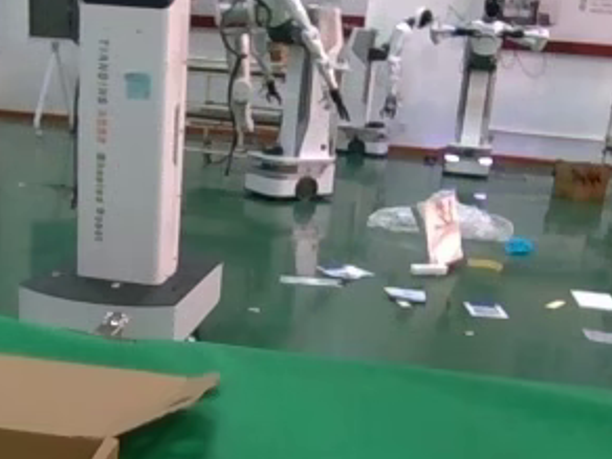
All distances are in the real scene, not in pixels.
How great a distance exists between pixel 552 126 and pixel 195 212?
3.189 m

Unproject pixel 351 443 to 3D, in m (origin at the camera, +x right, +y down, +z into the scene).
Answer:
(0.034, 0.162, 0.609)

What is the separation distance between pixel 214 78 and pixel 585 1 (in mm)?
2886

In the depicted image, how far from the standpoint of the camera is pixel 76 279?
8.701 feet

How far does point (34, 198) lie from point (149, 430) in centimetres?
482.0

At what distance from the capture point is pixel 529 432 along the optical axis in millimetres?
657

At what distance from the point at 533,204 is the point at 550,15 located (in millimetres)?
1540

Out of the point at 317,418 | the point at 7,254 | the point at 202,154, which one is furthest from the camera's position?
the point at 202,154

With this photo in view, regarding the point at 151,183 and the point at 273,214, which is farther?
the point at 273,214

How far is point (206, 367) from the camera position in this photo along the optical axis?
729mm

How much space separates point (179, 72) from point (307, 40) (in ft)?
9.216

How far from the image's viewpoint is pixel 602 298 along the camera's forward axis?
4.013m

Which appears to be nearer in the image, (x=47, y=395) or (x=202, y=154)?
(x=47, y=395)

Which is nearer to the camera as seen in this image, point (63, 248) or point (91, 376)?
point (91, 376)

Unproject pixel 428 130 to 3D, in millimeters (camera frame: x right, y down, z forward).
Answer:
(969, -767, 6802)

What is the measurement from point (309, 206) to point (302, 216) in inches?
12.51

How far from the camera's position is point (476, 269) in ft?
14.214

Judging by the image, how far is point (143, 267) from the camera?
266.0 cm

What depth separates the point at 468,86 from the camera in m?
6.640

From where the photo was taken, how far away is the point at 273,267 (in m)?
3.990

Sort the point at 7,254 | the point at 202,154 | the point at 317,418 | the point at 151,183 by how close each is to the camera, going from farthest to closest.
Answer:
the point at 202,154
the point at 7,254
the point at 151,183
the point at 317,418

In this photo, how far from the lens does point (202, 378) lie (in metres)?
0.689

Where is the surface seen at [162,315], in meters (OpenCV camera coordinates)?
(-0.437, 0.262, 2.467)
